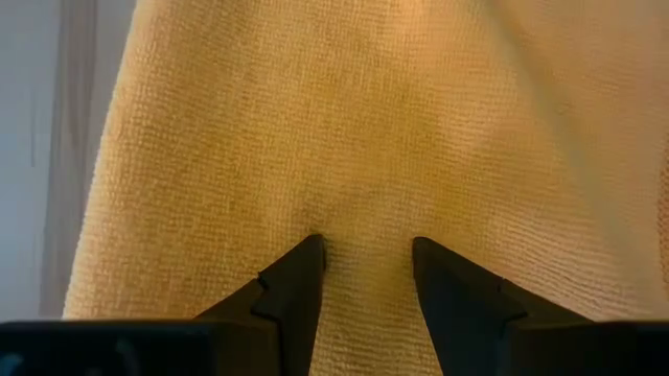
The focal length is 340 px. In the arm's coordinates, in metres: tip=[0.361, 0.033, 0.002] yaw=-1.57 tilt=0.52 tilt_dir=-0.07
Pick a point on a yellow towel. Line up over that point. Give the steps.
Yellow towel: pixel (370, 121)
Spot straight below the gripper: (368, 250)
Offset right in the picture ~ 0.001 m
Offset up in the picture ~ 0.041 m
Picture right, in the arm's axes = (cos(yaw), sin(yaw)) = (cos(-1.57), sin(-1.57)) = (0.001, -1.000)
Picture up, in the arm's axes = (-sin(yaw), cos(yaw)) = (1.000, 0.001)
Move = offset right * picture right + offset up * picture up = 0.001 * (0.001, -1.000) + 0.041 * (1.000, 0.001) = (0.041, -0.001) m
Target = tip + move = (0.361, 0.033) + (0.041, -0.001) = (0.402, 0.032) m
Distance to move = sqrt(0.041**2 + (-0.001)**2) = 0.041 m
Lined up already (within 0.02 m)? 0.041 >= 0.02, so no
